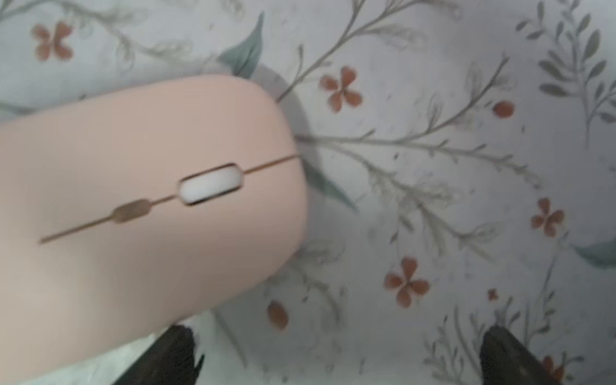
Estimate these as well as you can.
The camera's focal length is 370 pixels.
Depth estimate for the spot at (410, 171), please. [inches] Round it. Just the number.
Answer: 5
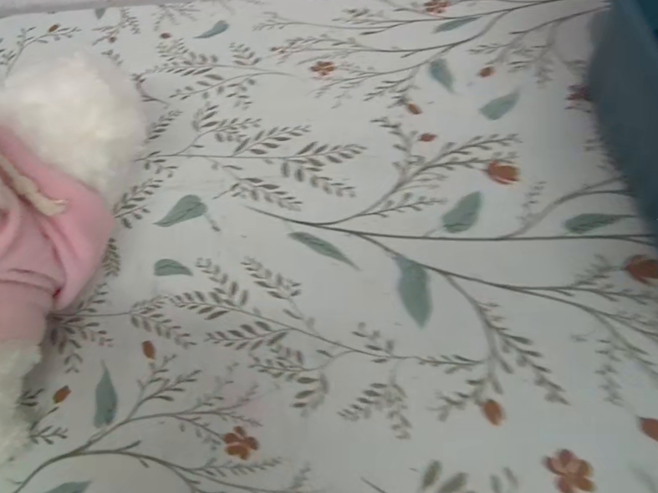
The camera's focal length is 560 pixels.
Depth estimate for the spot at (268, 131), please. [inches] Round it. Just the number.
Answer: 15
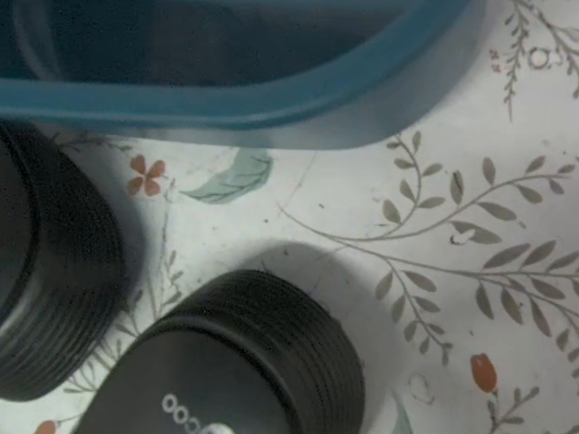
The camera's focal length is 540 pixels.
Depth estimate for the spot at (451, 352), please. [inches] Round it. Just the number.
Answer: 5
